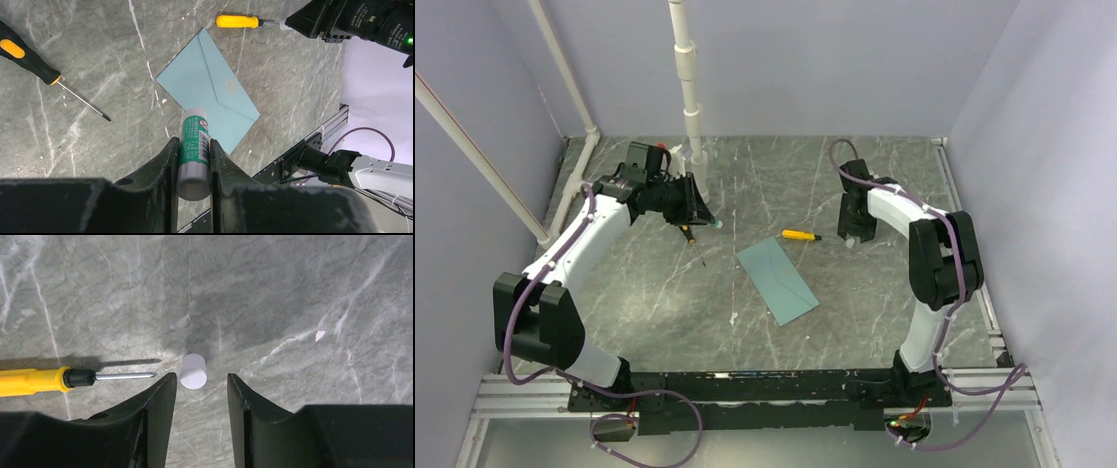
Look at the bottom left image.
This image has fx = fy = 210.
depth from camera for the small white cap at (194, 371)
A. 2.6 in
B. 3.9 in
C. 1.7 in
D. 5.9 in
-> D.
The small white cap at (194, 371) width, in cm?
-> 1.9 cm
